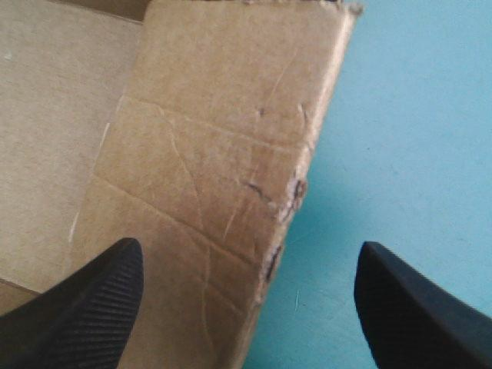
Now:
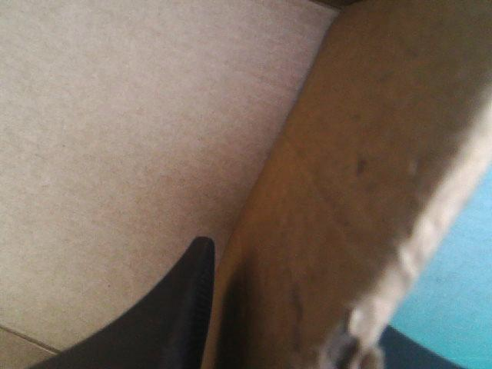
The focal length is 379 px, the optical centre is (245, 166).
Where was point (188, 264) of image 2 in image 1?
on the gripper
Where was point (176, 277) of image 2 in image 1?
on the gripper
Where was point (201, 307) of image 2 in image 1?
on the gripper
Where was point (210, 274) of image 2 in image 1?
on the gripper
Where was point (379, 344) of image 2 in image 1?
on the gripper
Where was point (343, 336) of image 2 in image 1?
on the gripper
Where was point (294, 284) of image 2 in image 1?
on the gripper
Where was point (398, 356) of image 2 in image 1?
on the gripper
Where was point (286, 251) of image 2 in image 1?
on the gripper
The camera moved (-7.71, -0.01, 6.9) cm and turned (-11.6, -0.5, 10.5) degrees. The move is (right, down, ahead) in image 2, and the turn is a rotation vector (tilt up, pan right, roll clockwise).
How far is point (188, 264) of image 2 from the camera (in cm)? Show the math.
Same point in image 1: it moves with the camera, so can't triangulate
Depth by eye ≈ 9.9 cm
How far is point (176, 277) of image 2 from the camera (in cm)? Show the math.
Same point in image 1: it moves with the camera, so can't triangulate
Depth by eye ≈ 9.2 cm
